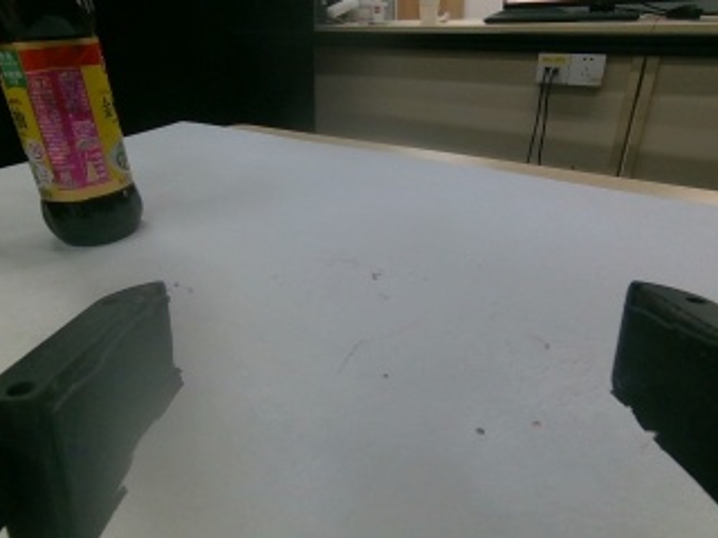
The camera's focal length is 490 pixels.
- how much farther the spot at pixel (221, 104) is than the spot at pixel (124, 59): 23.4 centimetres
- larger camera distance the spot at pixel (404, 133) or the bottle at (70, 140): The spot at pixel (404, 133)
- the bottle at (70, 140)–the spot at pixel (321, 366) distance: 22.5 centimetres
- 3D distance between the spot at pixel (555, 236) and the spot at pixel (124, 59): 105.1 centimetres
- the spot at pixel (555, 236) depth: 32.2 centimetres
- farther object (the spot at pixel (660, 249) | the spot at pixel (176, 81)): The spot at pixel (176, 81)
- distance camera to the spot at pixel (321, 366): 21.8 centimetres
